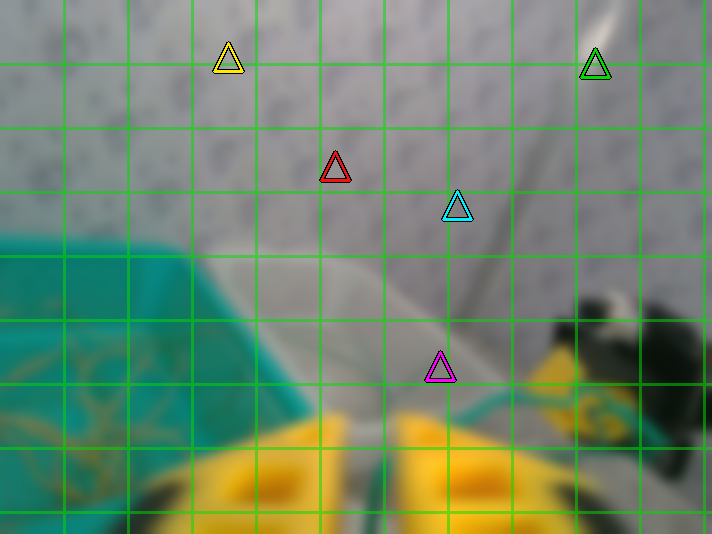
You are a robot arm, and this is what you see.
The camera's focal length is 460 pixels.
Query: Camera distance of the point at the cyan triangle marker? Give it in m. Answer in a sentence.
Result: The camera sees the point at the cyan triangle marker at a depth of 0.84 metres.
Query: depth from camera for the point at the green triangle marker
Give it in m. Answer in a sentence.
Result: The point at the green triangle marker is at a depth of 0.81 metres.
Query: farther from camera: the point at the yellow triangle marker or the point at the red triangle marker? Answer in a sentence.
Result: Of the point at the yellow triangle marker and the point at the red triangle marker, the one farther from the camera is the point at the red triangle marker.
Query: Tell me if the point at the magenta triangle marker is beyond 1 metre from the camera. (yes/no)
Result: no
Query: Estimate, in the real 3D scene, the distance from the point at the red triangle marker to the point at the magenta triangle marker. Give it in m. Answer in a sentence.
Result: A straight line from the point at the red triangle marker to the point at the magenta triangle marker would be 0.32 metres long.
